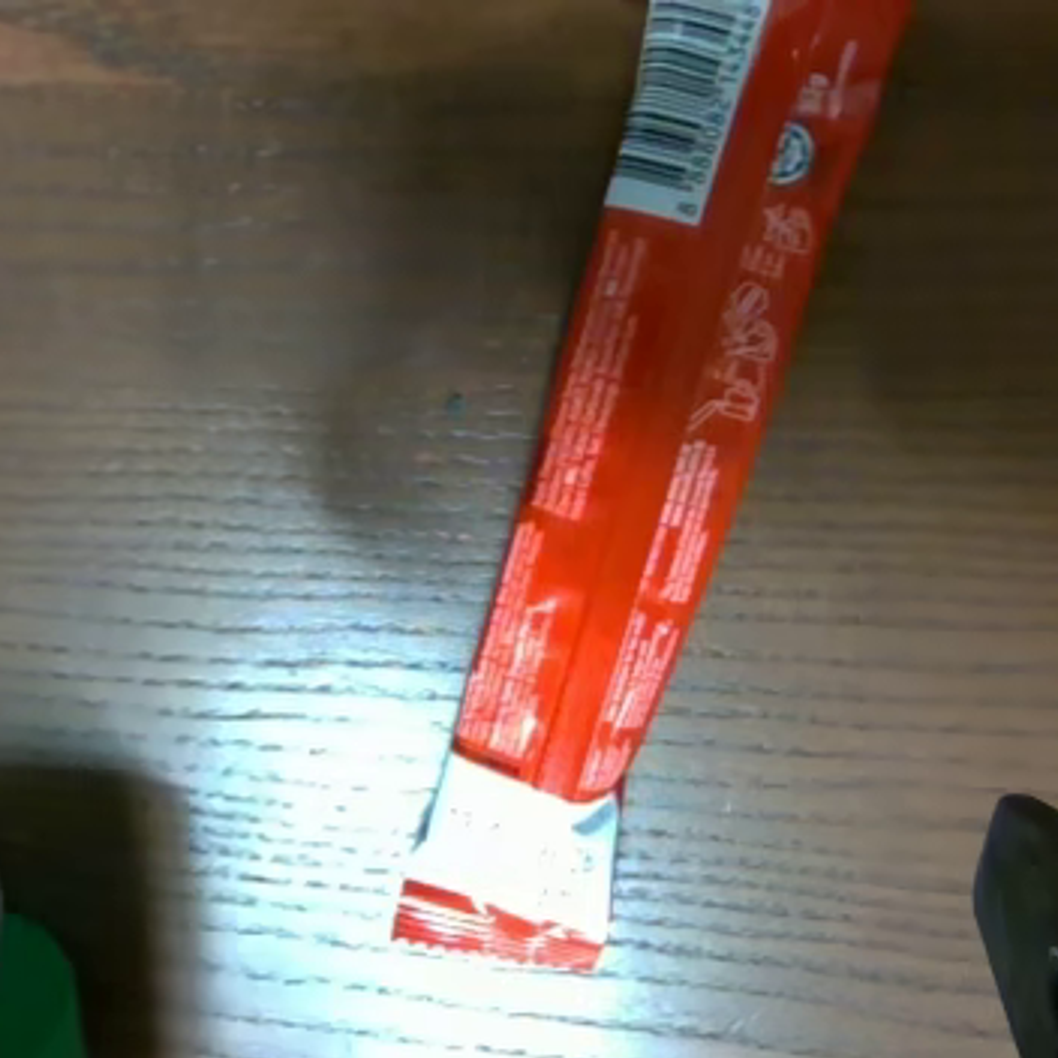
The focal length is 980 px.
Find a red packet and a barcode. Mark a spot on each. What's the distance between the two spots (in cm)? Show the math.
Red packet: at (761, 70), depth ≈ 12.7 cm
Barcode: at (689, 88), depth ≈ 12.9 cm
Difference across the image ≈ 0.9 cm
Depth difference = 12.9 − 12.7 = 0.2 cm
Distance = √(difference across the image² + depth difference²) = √(0.9² + 0.2²) = 0.9 cm
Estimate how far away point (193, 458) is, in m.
0.155
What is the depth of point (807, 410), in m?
0.143
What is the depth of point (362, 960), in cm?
16.9
